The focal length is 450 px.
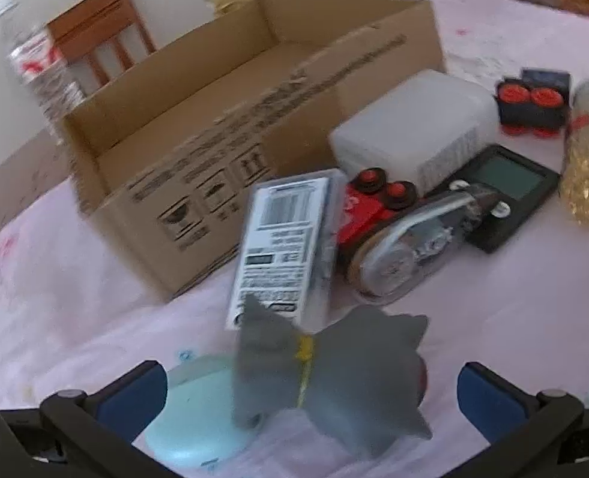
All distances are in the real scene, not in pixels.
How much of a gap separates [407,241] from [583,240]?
0.308ft

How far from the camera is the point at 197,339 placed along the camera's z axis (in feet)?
0.750

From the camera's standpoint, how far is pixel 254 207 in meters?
0.235

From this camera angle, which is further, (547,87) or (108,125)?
(108,125)

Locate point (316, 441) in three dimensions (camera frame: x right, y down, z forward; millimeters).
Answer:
(9, 82, 169)

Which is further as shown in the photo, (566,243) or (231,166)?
(231,166)

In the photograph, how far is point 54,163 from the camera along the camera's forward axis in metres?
0.503

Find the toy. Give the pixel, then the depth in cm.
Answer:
[318, 378], 14.5 cm

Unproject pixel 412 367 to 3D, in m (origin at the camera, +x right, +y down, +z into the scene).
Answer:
(0.042, 0.045, 0.150)

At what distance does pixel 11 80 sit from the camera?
1052mm

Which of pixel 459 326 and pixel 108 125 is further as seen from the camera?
pixel 108 125

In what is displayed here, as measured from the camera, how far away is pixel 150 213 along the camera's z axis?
219 mm

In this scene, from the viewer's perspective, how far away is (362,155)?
9.38 inches

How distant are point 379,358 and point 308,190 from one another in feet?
0.316

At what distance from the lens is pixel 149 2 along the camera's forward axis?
1184 millimetres

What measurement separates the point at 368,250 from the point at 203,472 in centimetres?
12.2

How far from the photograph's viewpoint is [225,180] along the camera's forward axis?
23.7 cm

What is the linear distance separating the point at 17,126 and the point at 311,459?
1337 mm
